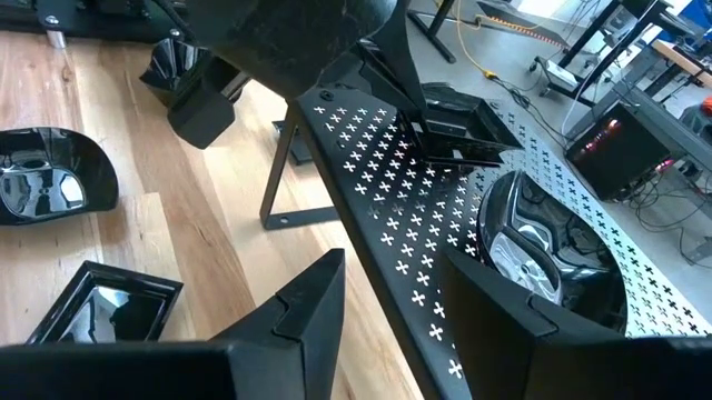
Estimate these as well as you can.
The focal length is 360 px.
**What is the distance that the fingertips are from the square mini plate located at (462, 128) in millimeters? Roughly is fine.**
The square mini plate located at (462, 128) lies roughly 160 mm from the fingertips.

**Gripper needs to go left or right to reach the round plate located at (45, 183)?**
The lateral correction needed for the round plate located at (45, 183) is to the left.

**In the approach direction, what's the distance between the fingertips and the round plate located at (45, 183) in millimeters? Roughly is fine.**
Only counting the approach direction, the round plate located at (45, 183) is forward of the fingertip plane by 137 mm.

